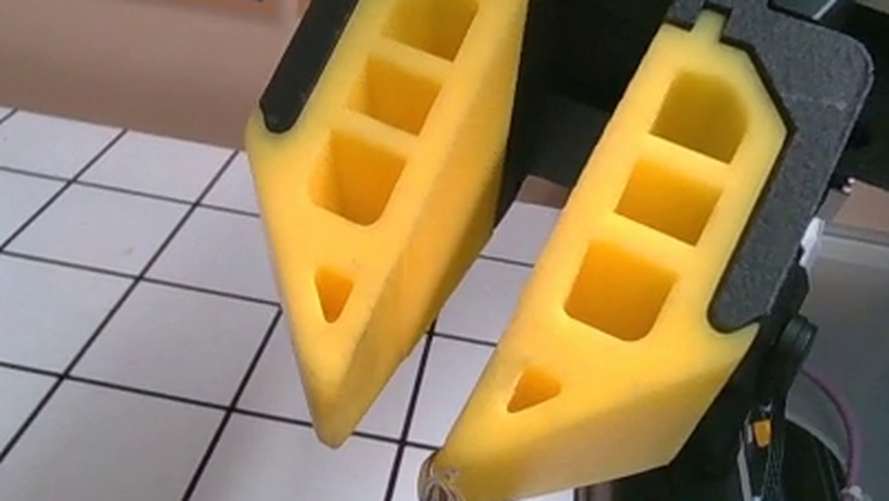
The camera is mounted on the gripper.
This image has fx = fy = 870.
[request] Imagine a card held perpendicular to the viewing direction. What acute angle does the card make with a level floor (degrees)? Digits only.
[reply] 56
